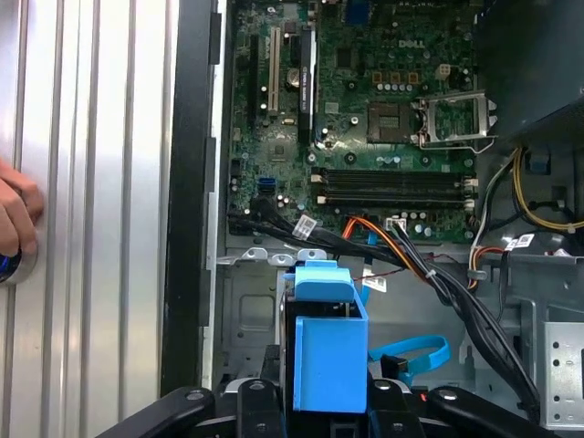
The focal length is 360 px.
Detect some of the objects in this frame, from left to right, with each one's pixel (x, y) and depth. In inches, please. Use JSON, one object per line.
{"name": "green motherboard", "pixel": [325, 124], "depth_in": 14.3}
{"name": "blue plastic strap", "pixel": [372, 238], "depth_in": 12.5}
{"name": "metal CPU socket bracket", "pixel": [427, 138], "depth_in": 14.1}
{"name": "blue plastic strap", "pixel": [435, 359], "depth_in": 7.3}
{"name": "black cable bundle", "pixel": [488, 337], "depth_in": 10.0}
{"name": "yellow cable", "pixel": [516, 172], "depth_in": 13.4}

